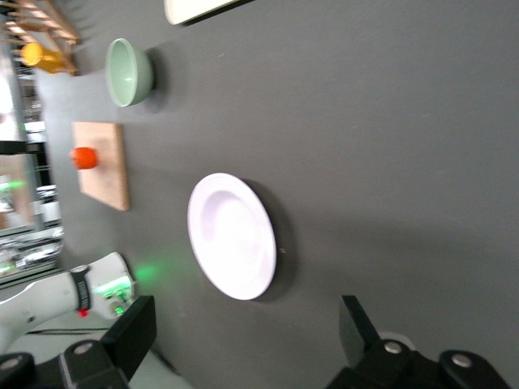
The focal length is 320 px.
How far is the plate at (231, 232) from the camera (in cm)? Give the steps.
Real span ≈ 21.5 cm
Opposite edges: (211, 175), (252, 298)
Span in pixels = √((252 − 211)² + (298 − 175)²) = 130 px
Depth = focal length × real span / span in pixels = 320 × 21.5 / 130 = 52.9 cm
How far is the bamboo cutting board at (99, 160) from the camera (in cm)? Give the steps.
Real span ≈ 24.2 cm
Opposite edges: (96, 123), (104, 203)
Span in pixels = √((104 − 96)² + (203 − 123)²) = 80 px
Depth = focal length × real span / span in pixels = 320 × 24.2 / 80 = 96.8 cm
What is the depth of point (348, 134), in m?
0.383
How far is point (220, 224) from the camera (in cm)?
57.7
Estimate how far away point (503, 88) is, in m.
0.273
